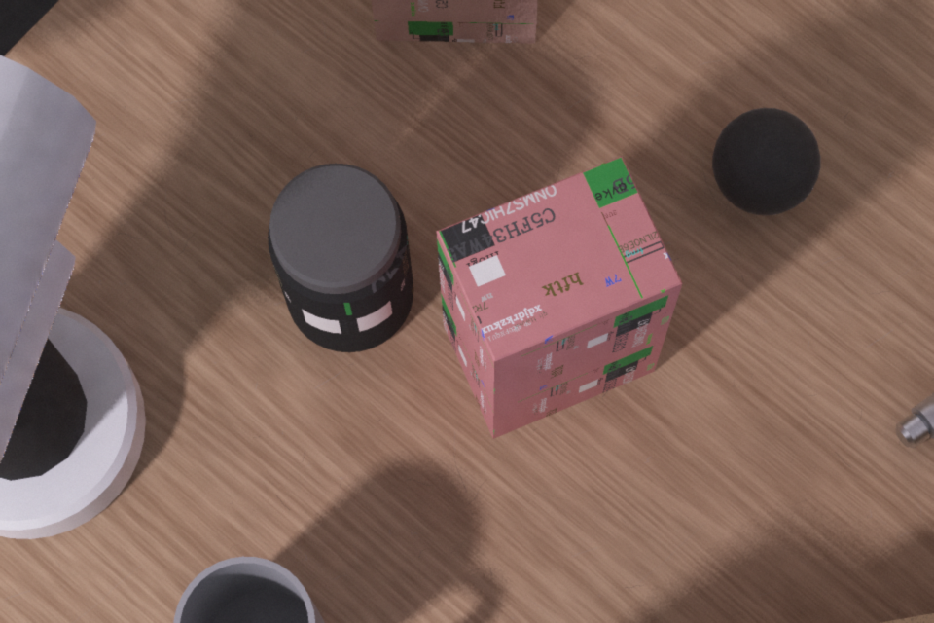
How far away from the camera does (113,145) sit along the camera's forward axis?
1123 mm

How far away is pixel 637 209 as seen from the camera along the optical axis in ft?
3.074

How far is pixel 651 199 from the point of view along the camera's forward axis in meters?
1.112

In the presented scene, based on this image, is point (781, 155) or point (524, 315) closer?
point (524, 315)

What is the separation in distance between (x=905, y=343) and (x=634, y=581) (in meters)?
0.193

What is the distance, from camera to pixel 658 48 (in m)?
1.136

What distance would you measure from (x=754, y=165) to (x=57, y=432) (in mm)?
377

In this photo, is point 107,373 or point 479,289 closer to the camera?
point 479,289

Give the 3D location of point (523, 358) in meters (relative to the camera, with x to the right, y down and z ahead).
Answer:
(0.026, 0.021, 0.937)

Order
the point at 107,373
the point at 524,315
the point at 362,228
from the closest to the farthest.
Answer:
the point at 524,315 → the point at 362,228 → the point at 107,373

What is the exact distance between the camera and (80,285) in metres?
1.102

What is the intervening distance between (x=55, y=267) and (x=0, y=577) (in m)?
0.241

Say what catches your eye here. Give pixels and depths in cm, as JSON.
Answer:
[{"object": "box", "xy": [556, 295], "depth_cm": 92.6}, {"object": "ball", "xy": [766, 162], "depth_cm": 105.9}]

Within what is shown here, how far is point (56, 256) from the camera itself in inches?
34.88

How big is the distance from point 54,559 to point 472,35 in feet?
1.177

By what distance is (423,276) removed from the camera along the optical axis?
43.37 inches

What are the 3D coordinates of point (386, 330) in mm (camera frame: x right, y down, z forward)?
(-42, 10, 1069)

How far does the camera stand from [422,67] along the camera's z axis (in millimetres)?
1134
